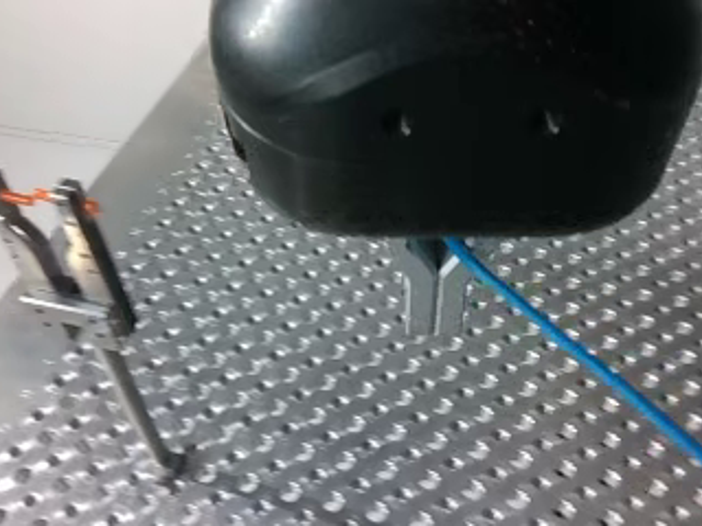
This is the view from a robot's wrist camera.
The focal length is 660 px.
Is the clip @ (36, 248) more in the foreground than pixel (191, 336)?

Yes.

For this image, determine the depth of pixel (474, 443).

The camera is 31.5 centimetres from pixel (474, 443).

checking depth order, the post @ (117, 371) or pixel (310, 329) nearer the camera?

Should be the post @ (117, 371).

Guess how far pixel (369, 478) is from the lens.

The camera is 30.3 centimetres from pixel (369, 478).

What's nearer the camera in this picture, pixel (198, 204) or pixel (284, 318)?

Pixel (284, 318) is nearer the lens.

depth of pixel (183, 487)

It's 30.3 centimetres away.

Could you work out the distance between the clip @ (36, 248) and the post @ (117, 371)?

About 6.4 centimetres apart.

Kindly provide the distance between pixel (474, 443) and pixel (191, 336).

Approximately 16.0 centimetres.

